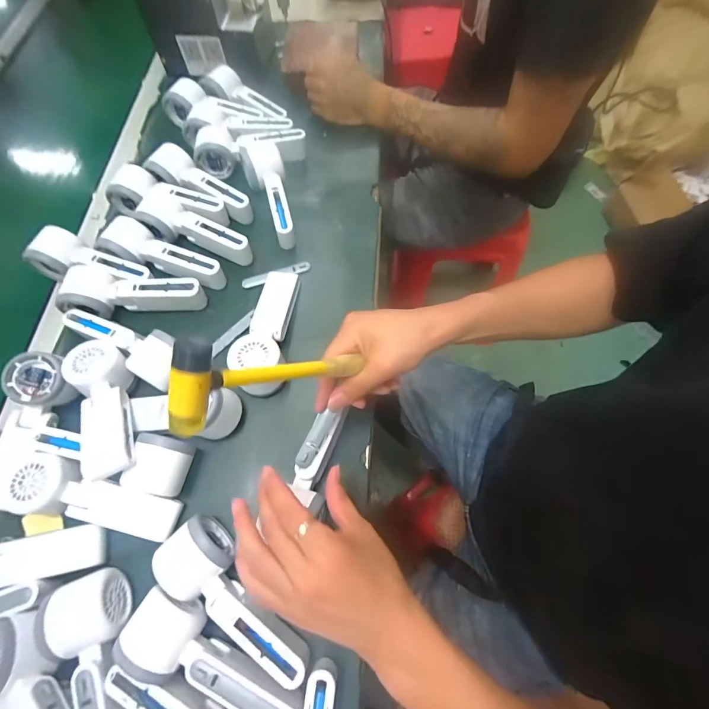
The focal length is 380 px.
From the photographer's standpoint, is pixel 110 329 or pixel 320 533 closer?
pixel 320 533

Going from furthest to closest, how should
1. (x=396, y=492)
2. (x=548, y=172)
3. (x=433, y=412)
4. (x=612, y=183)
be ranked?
(x=612, y=183)
(x=396, y=492)
(x=548, y=172)
(x=433, y=412)

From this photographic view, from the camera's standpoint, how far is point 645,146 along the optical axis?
1433 mm

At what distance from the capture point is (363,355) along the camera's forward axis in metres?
0.354

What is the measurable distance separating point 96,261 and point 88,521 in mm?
312

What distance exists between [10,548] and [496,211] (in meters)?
0.876

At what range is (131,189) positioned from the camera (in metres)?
0.525

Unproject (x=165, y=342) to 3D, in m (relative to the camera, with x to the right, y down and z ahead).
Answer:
(-0.210, -0.013, 0.418)

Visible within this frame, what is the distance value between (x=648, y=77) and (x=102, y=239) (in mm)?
1822

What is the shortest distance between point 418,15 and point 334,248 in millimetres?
1137

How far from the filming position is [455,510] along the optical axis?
2.016 feet

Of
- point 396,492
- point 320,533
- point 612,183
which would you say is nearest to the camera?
point 320,533

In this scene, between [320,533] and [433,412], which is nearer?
[320,533]

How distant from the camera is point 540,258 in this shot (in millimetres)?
1636

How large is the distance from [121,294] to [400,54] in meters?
1.370

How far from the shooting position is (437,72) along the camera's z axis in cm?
114.7

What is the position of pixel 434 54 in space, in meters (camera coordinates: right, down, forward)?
(0.268, -1.006, 1.264)

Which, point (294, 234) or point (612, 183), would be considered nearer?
point (294, 234)

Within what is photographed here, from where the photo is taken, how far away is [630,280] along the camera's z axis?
354 mm

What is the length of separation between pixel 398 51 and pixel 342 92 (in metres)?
0.986

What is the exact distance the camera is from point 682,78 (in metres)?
1.284

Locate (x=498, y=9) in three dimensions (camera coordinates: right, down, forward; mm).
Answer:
(218, -523, 570)

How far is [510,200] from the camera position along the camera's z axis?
29.65 inches
